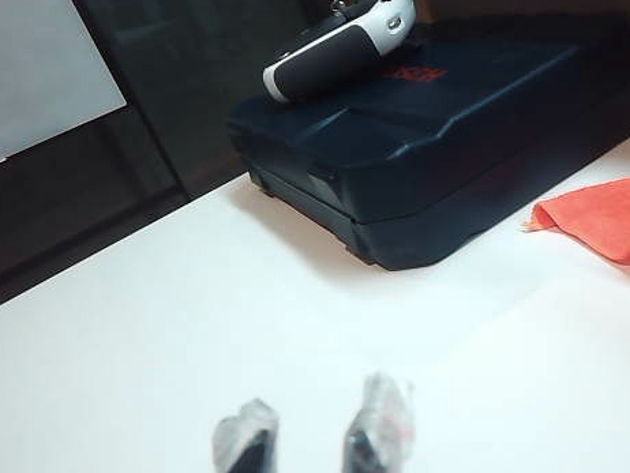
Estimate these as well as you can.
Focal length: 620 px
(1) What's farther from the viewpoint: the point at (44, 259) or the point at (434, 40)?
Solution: The point at (44, 259)
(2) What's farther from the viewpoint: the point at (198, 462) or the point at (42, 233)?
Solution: The point at (42, 233)
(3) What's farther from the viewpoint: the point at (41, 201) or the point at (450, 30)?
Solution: The point at (41, 201)
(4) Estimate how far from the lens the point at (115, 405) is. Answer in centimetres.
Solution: 45.7 cm
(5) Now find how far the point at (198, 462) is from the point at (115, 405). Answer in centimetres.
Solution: 11.5 cm
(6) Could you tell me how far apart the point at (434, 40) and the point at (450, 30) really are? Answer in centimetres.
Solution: 2.2 cm
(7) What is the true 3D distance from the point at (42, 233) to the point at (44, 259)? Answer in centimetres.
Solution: 9.5 cm
